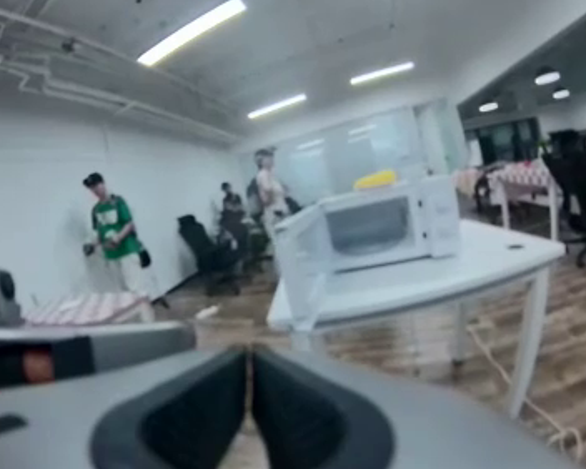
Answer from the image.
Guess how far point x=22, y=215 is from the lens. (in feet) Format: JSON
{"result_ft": 5.4}

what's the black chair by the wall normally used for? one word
Sitting

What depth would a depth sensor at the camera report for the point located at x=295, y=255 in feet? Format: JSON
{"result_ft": 1.7}

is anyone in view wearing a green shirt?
Yes, the person on the left is wearing a green shirt.

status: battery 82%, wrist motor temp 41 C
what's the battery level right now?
The battery is at 82%.

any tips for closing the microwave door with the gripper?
Push the outer side of the door gently along its hinge arc until it latches, so the microwave doesn't slide on the table.

